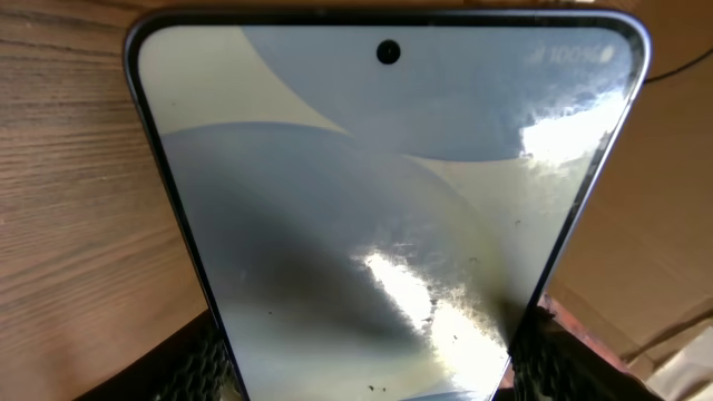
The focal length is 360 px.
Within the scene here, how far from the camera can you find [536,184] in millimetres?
68

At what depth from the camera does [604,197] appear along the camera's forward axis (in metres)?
0.705

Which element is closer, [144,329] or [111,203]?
[111,203]

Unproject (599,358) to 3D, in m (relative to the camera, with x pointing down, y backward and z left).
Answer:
(0.029, -0.067, -0.045)

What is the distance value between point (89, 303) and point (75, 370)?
3.28 inches

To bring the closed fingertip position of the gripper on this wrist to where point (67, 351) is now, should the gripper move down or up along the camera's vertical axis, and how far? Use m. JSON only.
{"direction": "down", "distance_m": 0.072}

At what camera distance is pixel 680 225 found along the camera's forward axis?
636 millimetres

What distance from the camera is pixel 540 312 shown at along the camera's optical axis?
0.085 metres

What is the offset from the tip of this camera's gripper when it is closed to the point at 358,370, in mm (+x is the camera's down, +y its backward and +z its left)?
(13, -4, -1)

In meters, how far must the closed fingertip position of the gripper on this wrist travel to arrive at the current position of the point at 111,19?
0.144

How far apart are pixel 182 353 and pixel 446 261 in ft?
0.189

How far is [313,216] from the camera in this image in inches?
2.82

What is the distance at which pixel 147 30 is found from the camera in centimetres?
5.2

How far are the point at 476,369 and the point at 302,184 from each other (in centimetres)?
7.1

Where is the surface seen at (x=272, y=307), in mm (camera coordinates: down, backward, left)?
(25, -86, 20)

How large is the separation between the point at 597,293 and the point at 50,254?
886mm

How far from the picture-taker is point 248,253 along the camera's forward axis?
0.077 meters

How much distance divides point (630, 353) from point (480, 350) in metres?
0.873

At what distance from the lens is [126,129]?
0.558ft

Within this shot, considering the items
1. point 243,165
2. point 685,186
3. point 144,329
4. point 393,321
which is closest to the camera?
point 243,165

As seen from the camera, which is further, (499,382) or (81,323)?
(81,323)

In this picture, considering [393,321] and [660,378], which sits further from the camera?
[660,378]

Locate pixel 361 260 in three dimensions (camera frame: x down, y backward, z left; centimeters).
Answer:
(1.3, -7.8, -0.1)

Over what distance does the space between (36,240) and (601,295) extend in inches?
35.19

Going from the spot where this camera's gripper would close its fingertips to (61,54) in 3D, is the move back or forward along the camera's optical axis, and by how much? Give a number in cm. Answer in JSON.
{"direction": "forward", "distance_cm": 3.8}

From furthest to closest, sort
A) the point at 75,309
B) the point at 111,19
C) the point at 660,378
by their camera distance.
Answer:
the point at 660,378 → the point at 75,309 → the point at 111,19

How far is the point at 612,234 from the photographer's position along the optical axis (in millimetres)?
710
